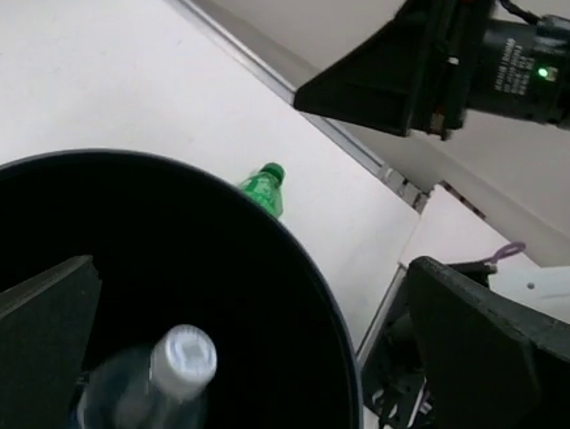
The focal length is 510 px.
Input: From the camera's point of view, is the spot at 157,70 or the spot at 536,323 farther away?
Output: The spot at 157,70 is farther.
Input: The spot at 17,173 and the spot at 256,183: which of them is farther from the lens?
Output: That would be the spot at 256,183.
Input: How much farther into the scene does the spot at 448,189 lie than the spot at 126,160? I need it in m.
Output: By about 0.553 metres.
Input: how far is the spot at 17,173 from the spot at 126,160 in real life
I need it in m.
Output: About 0.053 metres.
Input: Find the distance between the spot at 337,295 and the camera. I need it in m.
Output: Approximately 0.612 metres.
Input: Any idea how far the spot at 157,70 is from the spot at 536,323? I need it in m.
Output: I get 0.645 metres.
